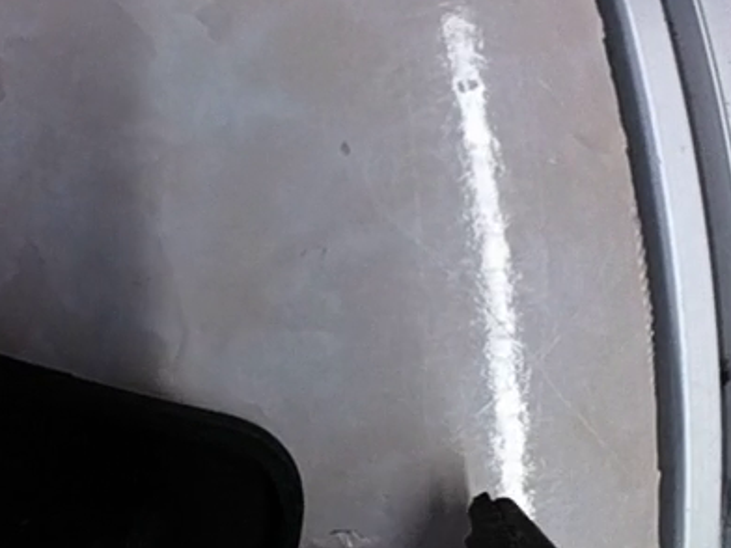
What's the z-distance of the spot at (276, 252) from the camera? Measure in mm.
around 106 mm
Please verify whether the lens is less than 300 mm from the spot at (297, 220).
yes
Could you tell me how far apart the spot at (276, 252) and the spot at (286, 163) really are? Measure in mm.
around 15 mm
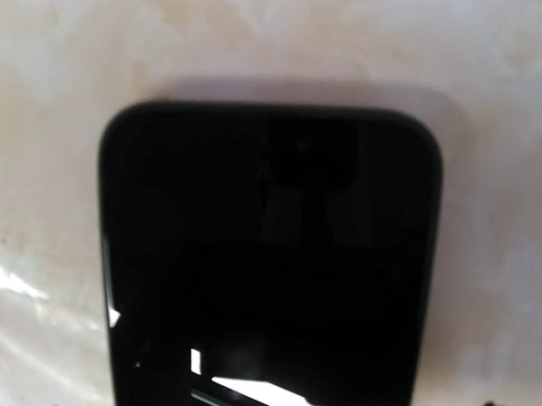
What's the z-distance of the spot at (102, 391) from the camera? Measure in mm.
around 116 mm
Please verify whether the lens is less than 240 mm from the spot at (244, 177).
yes
Could you tell me how far apart the spot at (5, 277) and the spot at (102, 391) really are? Measure in mm.
around 40 mm
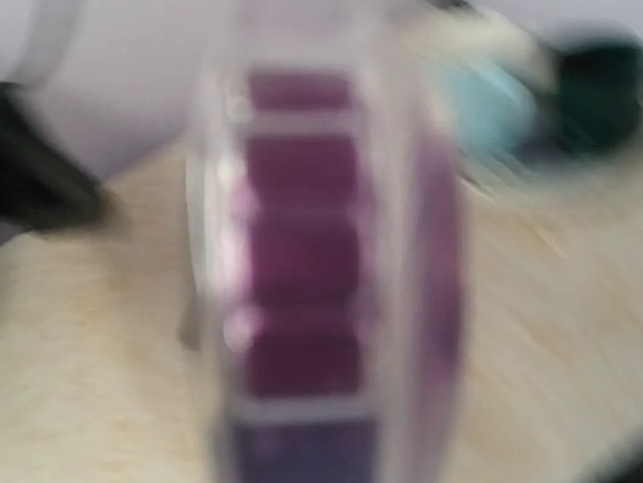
What's the z-distance of the spot at (482, 424) from the camera? Measure in mm.
around 366 mm
Please verify whether the lens is less than 800 mm from the spot at (73, 341).
yes
Could you tell me how far apart the spot at (614, 362) and the spot at (467, 27) really are? Measure in mm.
around 303 mm
